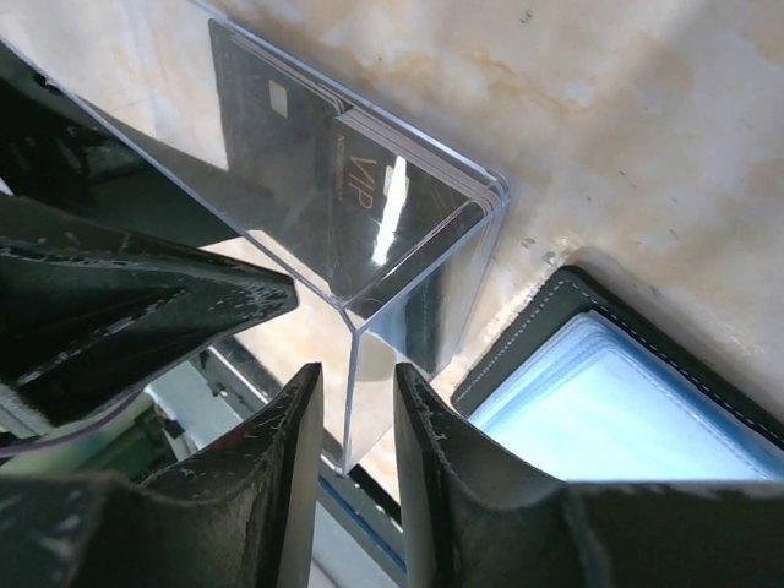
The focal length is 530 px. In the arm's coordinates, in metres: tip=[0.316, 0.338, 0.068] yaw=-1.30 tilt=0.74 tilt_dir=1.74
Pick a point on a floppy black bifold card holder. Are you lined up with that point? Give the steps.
Floppy black bifold card holder: pixel (572, 294)
Going straight down, the gripper lands at: (425, 312)
Gap right in the image ≈ 0.036 m
Gap up in the image ≈ 0.022 m
Image right, in the arm's axes = (cos(yaw), sin(yaw)) = (cos(-1.30), sin(-1.30)) = (0.267, -0.964)
Image up, in the arm's axes = (-sin(yaw), cos(yaw)) = (0.964, 0.267)
Move = gap right × image right + gap up × image up = 0.036 × (0.267, -0.964) + 0.022 × (0.964, 0.267) = (0.031, -0.029) m
New position = tip + move = (0.316, 0.338) + (0.031, -0.029) = (0.347, 0.309) m
Distance to move = √(0.031² + (-0.029)²) = 0.042 m
Lined up (within 0.02 m)? 0.042 ≥ 0.02, so no
